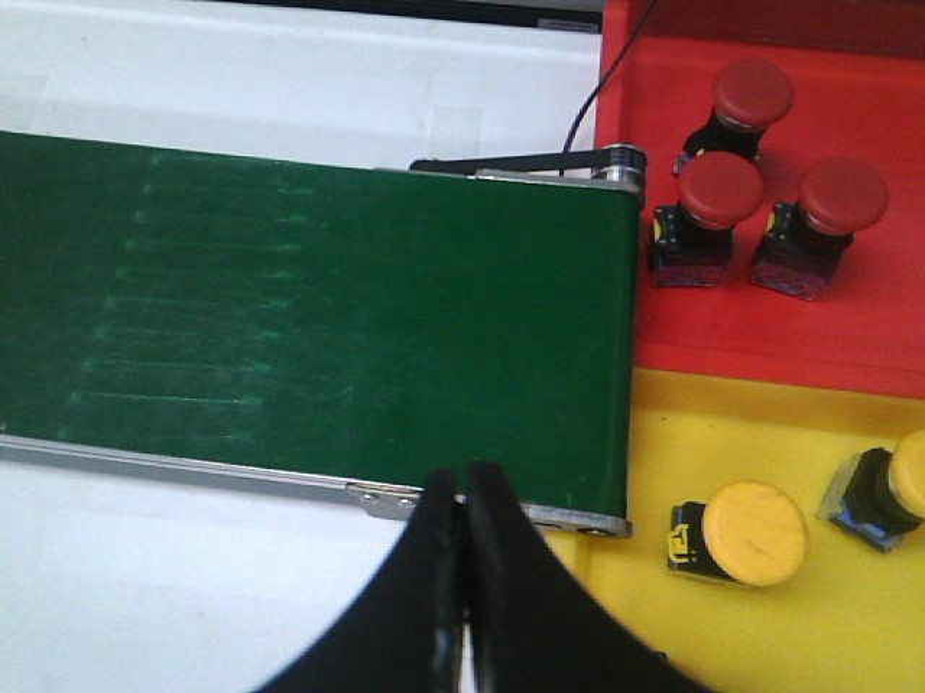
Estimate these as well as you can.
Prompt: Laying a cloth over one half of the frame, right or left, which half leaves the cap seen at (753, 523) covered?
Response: right

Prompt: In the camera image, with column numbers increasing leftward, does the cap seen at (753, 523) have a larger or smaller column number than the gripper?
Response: smaller

